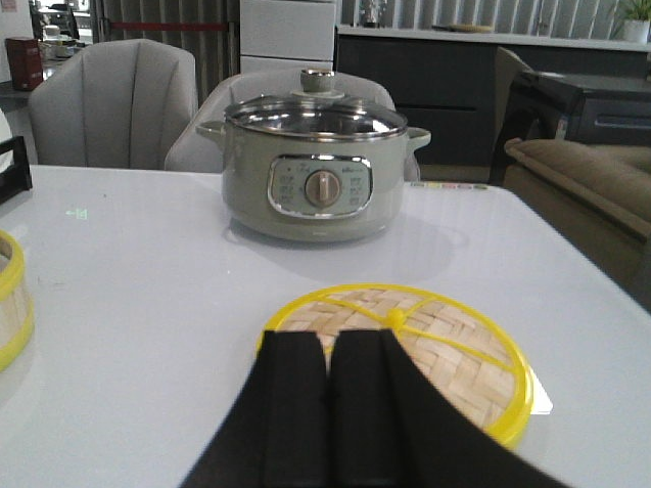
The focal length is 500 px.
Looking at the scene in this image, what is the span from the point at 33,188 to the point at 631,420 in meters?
0.794

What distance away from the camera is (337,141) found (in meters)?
0.560

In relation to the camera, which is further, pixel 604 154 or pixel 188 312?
pixel 604 154

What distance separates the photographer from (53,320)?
45.6cm

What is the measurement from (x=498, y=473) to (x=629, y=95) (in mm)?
1949

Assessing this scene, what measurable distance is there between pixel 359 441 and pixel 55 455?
31.4 cm

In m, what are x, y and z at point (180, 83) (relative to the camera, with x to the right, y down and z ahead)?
(-0.402, -0.445, 1.389)

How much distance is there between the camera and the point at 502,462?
73 millimetres

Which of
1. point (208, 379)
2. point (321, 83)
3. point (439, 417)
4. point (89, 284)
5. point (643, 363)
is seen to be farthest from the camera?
point (321, 83)

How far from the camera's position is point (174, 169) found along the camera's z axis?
923 millimetres

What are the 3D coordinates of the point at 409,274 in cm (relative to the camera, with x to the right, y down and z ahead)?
(9.7, 3.5, 58.1)

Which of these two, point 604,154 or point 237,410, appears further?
point 604,154

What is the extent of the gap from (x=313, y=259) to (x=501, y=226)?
0.306m

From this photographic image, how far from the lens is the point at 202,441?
0.343 metres

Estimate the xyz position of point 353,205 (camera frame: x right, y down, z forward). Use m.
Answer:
(0.032, -0.045, 0.585)

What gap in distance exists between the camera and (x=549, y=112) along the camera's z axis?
1852 millimetres

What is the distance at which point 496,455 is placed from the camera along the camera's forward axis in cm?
7.4

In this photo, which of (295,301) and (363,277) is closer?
(295,301)

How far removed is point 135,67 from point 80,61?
15.1 cm

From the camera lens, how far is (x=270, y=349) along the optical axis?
0.352 feet

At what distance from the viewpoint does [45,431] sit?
1.120ft

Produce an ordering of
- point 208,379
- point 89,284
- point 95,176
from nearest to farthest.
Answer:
point 208,379, point 89,284, point 95,176

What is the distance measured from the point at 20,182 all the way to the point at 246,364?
1.723 feet
